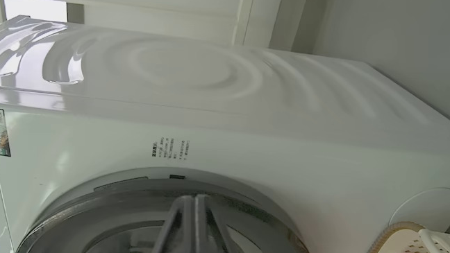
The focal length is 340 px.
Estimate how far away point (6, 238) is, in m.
0.514
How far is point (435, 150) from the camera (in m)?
0.433
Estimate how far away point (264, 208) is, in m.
0.427
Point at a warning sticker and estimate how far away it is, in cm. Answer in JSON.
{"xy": [170, 147], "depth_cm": 42.6}
